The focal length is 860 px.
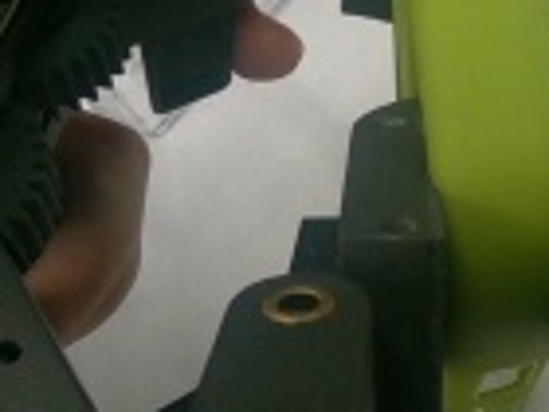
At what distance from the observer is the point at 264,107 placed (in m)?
0.322

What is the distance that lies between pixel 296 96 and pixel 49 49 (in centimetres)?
18.0

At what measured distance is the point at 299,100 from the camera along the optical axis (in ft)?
1.033

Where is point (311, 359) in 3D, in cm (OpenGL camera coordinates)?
(0.3, -1.2, -6.6)

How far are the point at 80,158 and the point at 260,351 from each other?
121 mm

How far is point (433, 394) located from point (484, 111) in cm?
2.9

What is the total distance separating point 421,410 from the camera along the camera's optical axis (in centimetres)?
7.8

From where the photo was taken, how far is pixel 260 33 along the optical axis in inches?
6.73

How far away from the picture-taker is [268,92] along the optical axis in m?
0.325

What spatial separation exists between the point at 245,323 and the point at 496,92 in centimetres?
3.6

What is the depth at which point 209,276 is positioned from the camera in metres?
0.306

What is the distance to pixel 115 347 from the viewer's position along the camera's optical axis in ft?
1.042

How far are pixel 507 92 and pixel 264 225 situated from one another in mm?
218

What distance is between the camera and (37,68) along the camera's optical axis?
0.464 ft

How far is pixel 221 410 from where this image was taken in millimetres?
62

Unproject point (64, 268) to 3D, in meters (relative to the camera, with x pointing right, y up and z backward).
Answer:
(-0.039, -0.012, -0.172)

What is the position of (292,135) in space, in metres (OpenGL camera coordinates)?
(0.008, 0.025, -0.311)

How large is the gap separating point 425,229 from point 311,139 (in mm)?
231
